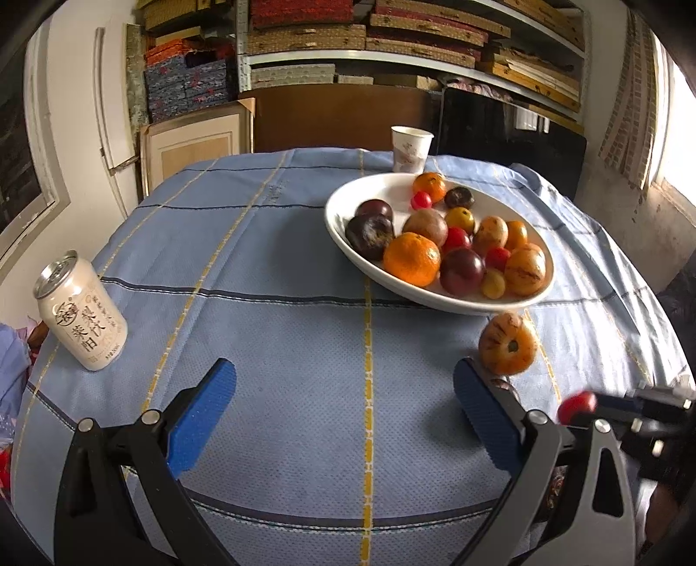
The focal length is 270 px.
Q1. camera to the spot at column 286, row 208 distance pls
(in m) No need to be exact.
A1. 0.34

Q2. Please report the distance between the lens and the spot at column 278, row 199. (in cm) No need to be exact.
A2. 36

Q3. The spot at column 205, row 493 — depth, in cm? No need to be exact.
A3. 11

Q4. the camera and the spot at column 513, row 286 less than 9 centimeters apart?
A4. no

